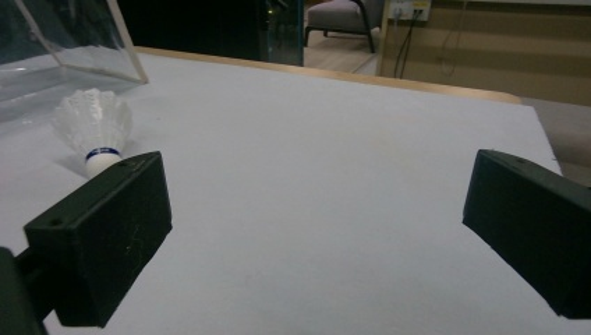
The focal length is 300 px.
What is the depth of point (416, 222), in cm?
20.2
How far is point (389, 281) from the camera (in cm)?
16.6
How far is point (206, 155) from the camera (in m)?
0.276
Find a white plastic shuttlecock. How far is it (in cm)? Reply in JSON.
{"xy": [91, 122], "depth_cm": 24.9}
